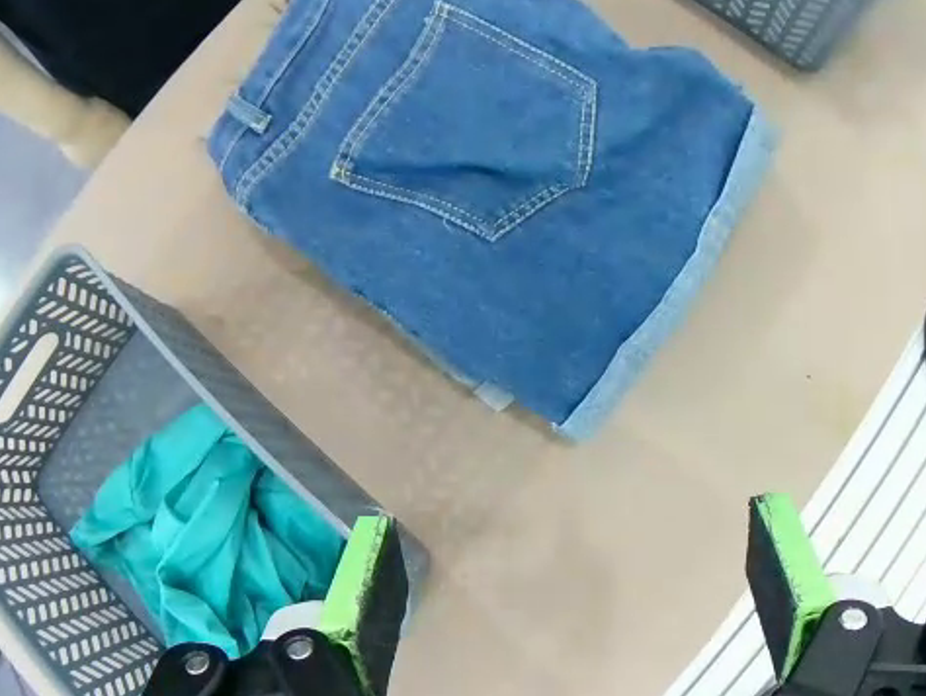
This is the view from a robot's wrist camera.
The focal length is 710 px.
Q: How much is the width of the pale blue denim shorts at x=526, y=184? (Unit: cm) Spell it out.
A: Twenty-two centimetres
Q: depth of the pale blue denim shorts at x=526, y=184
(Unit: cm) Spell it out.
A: Forty centimetres
